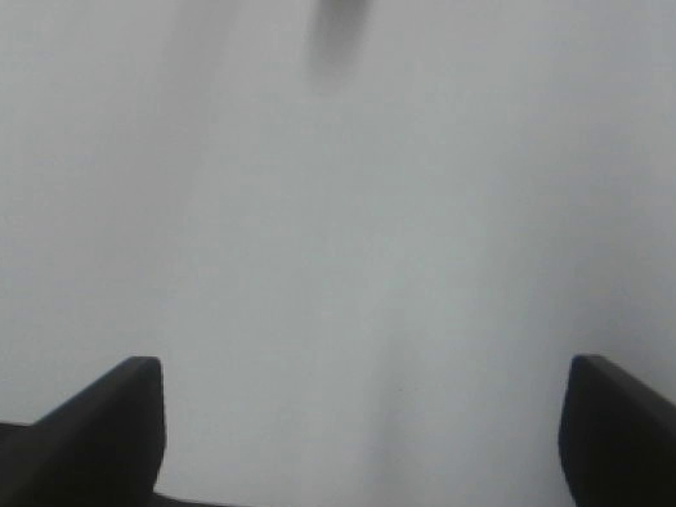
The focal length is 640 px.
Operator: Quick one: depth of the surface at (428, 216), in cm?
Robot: 33.9 cm
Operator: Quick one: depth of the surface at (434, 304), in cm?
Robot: 32.5 cm
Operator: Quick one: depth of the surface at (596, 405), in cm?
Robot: 10.5 cm
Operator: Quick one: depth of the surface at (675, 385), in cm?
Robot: 31.5 cm
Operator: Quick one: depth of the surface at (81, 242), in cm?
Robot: 33.1 cm
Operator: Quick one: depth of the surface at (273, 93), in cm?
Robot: 36.0 cm
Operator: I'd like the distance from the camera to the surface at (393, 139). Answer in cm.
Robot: 35.2 cm
